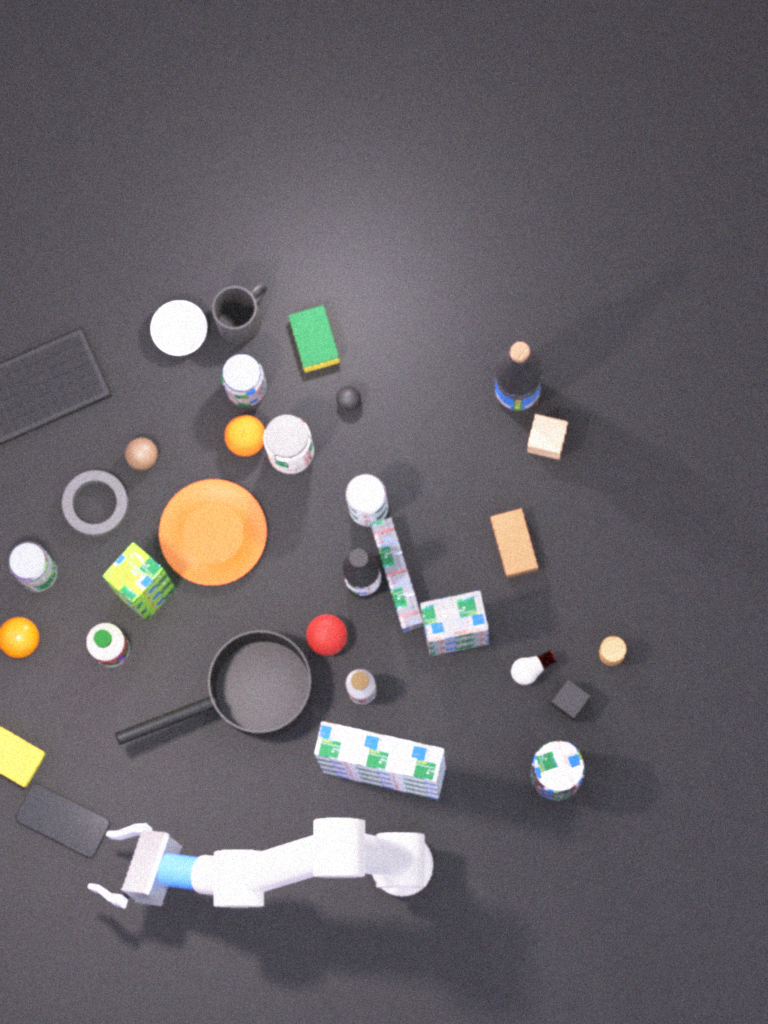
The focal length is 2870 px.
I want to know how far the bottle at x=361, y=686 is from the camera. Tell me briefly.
It's about 4.69 metres away.
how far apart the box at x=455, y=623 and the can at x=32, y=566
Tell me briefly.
It comes to 0.71 metres.
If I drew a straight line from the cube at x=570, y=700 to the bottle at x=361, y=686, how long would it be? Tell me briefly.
Somewhere around 0.35 metres.
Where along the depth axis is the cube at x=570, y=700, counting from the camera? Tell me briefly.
4.75 metres from the camera.
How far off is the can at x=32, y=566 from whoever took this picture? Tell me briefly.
Roughly 4.75 metres.
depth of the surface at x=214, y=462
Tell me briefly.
About 4.90 metres from the camera.
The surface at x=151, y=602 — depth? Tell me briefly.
The depth is 4.77 metres.
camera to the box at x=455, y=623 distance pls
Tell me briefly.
About 4.66 metres.
